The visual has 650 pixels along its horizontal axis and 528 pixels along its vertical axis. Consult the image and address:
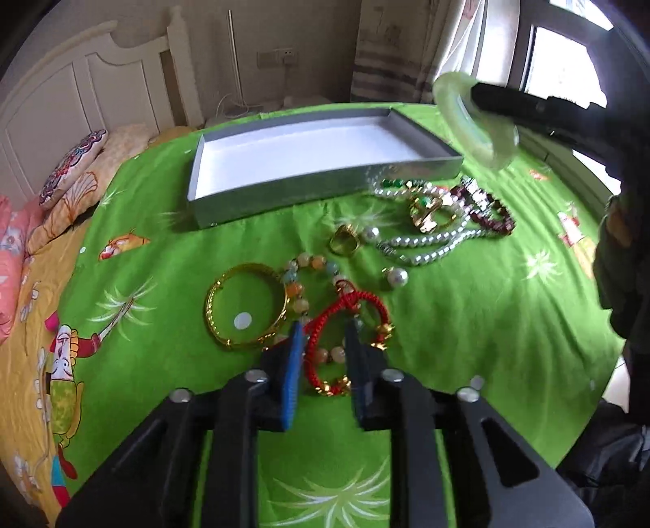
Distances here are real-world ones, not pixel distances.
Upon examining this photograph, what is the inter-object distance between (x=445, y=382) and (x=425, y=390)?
8.1 cm

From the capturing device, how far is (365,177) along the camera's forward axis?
0.220 metres

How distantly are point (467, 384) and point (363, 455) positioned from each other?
0.078m

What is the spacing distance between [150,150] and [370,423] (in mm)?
497

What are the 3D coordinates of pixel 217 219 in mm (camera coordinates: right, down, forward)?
(-92, -42, 201)

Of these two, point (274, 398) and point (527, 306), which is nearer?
point (274, 398)

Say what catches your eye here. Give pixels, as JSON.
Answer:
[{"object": "gold ring", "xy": [344, 240]}, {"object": "pearl necklace", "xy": [431, 244]}, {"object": "gold bangle", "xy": [215, 301]}, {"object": "dark red bead bracelet", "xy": [496, 215]}, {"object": "red cord bracelet", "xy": [349, 321]}, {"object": "pastel bead bracelet", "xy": [303, 260]}]

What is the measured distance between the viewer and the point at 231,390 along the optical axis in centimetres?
6.7

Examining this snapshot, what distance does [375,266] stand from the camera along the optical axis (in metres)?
0.182

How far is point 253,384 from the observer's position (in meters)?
0.071

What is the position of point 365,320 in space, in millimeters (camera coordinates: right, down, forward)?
(27, 34, 157)

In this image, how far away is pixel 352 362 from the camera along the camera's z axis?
88 millimetres

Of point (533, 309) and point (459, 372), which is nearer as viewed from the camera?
point (459, 372)

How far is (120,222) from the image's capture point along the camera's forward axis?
0.718 feet

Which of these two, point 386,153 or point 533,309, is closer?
point 533,309

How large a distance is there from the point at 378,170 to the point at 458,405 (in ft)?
0.677

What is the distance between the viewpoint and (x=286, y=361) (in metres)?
0.086

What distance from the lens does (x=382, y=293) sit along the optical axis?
0.551 feet
